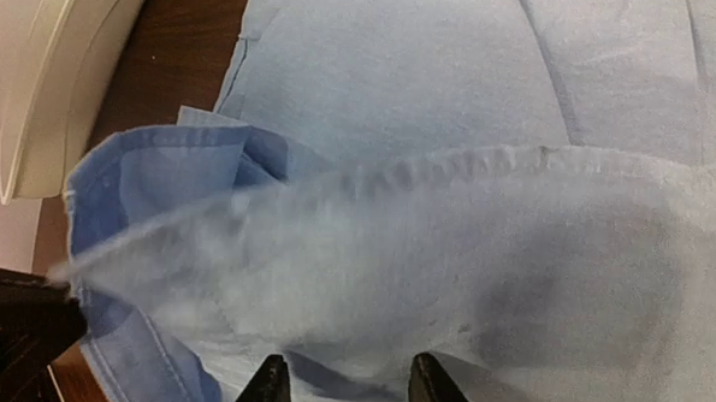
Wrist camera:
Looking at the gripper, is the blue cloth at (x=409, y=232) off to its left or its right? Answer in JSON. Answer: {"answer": "right"}
